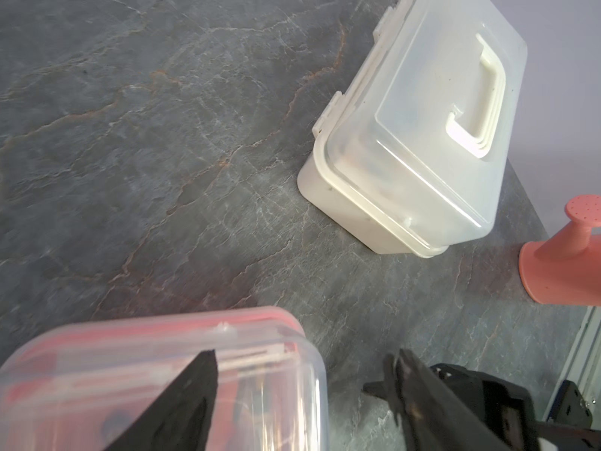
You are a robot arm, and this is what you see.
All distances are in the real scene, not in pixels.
From the spot at pixel (x=257, y=199), how far is the spot at pixel (x=30, y=248)?
17.7 centimeters.
Who's closer to the camera, the spot at pixel (x=284, y=55) or the spot at pixel (x=414, y=52)?
The spot at pixel (x=414, y=52).
So how far away from us is the spot at pixel (x=206, y=203) in this picture?
24.0 centimeters.
